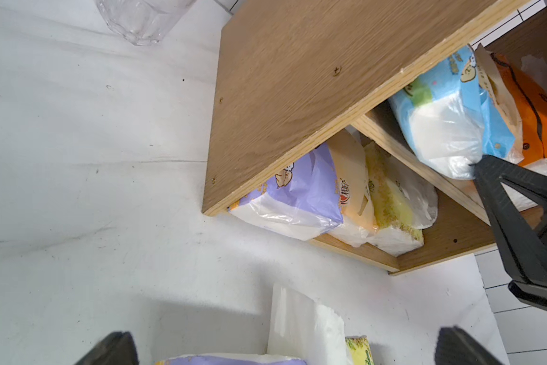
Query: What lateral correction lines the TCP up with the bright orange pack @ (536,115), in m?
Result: Roughly 0.262 meters right.
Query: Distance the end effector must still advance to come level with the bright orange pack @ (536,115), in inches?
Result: 9.6 inches more.
